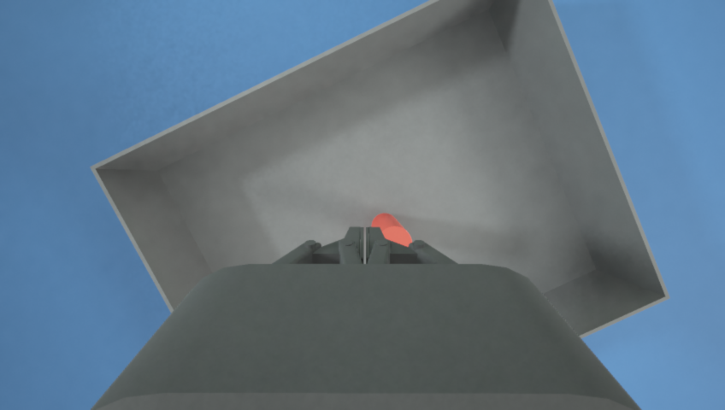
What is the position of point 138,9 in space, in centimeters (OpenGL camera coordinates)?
(-17.5, 15.3, -25.0)

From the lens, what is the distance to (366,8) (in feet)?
0.83

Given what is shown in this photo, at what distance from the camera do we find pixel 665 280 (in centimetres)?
27.7

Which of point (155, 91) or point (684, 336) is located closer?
point (155, 91)

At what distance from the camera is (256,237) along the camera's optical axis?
10.43 inches

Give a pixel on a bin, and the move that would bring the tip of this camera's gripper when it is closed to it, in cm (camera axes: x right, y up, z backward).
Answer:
(411, 148), offset (3.9, 6.6, -10.4)

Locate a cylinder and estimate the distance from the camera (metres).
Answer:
(391, 229), 0.194 metres

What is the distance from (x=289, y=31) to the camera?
0.832ft

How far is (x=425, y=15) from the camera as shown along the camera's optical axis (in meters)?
0.20

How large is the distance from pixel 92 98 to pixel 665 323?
51.7 centimetres

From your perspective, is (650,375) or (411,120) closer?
(411,120)

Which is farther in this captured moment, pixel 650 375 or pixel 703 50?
pixel 650 375

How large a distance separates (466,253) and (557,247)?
0.254 ft

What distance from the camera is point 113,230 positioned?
26.6 centimetres

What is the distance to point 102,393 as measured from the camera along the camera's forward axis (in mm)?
278

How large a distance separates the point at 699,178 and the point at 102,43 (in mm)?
500

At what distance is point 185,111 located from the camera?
0.26 meters

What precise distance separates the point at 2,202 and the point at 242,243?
0.20 meters

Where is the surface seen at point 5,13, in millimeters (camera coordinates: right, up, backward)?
(-277, 149, -249)
